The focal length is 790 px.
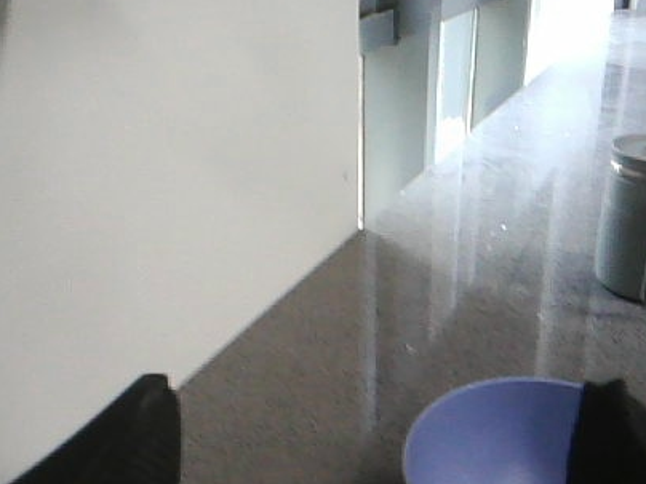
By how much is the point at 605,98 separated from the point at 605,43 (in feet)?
1.615

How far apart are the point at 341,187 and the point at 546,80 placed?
0.768 m

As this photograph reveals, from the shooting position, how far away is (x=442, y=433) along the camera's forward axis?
1.387 feet

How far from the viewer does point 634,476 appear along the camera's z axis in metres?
0.090

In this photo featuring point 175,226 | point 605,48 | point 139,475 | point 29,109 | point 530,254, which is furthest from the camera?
point 605,48

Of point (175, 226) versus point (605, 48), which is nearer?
point (175, 226)

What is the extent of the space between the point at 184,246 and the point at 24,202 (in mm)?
136

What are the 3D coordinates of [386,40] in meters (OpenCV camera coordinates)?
(0.123, -0.394, 1.521)

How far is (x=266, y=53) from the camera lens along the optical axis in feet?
1.839

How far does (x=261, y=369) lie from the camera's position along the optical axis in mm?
567

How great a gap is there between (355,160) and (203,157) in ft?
0.812

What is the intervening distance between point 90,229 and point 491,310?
1.108 feet

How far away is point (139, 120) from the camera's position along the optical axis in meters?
0.458

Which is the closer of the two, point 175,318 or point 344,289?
point 175,318

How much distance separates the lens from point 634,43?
1.660 metres

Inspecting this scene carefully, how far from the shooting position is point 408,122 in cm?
161.1

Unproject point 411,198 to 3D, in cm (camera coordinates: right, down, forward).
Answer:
(9.7, -4.7, 85.5)

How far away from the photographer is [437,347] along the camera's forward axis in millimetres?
593

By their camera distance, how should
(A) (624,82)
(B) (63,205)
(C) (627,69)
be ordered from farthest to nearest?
1. (C) (627,69)
2. (A) (624,82)
3. (B) (63,205)

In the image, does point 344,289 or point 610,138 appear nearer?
point 344,289

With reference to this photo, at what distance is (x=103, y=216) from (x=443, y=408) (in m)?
0.214

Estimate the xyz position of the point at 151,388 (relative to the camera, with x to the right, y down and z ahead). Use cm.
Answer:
(-2.1, 1.8, 10.2)

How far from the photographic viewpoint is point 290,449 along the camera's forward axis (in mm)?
494
